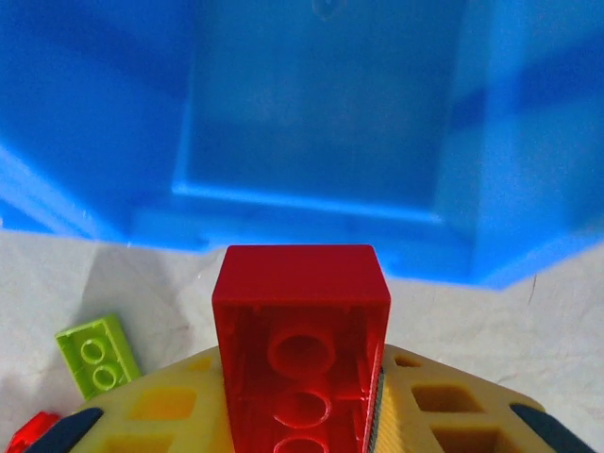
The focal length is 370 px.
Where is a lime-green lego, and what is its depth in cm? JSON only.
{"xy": [95, 348], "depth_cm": 20.0}
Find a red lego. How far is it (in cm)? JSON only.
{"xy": [300, 310], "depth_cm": 7.1}
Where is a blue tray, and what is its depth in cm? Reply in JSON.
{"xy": [430, 132], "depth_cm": 17.8}
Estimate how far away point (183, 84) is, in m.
0.177
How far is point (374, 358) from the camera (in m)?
0.072
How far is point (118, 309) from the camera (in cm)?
20.7
